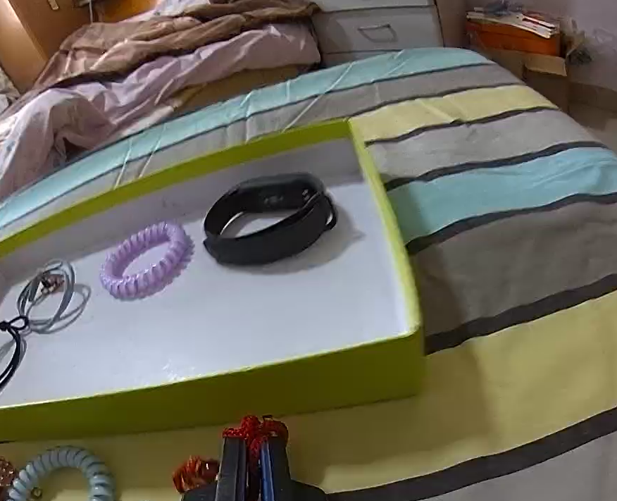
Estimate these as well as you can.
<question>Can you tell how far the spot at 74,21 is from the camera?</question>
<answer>76.5 inches</answer>
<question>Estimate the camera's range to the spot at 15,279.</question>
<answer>10.7 inches</answer>
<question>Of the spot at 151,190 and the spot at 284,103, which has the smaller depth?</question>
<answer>the spot at 151,190</answer>
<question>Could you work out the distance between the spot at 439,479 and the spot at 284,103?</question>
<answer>12.4 inches</answer>
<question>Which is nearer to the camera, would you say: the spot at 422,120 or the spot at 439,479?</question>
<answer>the spot at 439,479</answer>
